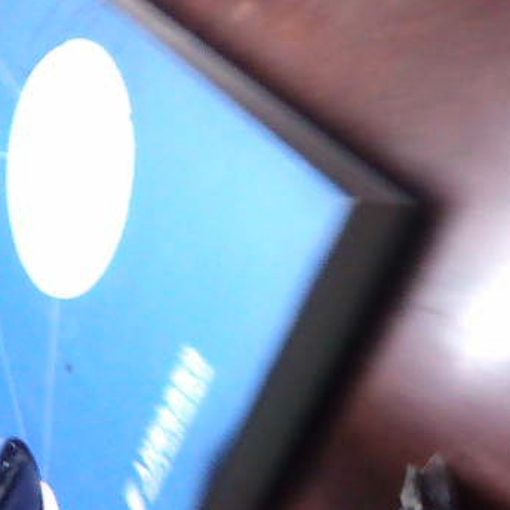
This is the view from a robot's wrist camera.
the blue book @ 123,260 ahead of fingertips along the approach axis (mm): 46
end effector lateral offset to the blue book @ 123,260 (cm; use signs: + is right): -2.2
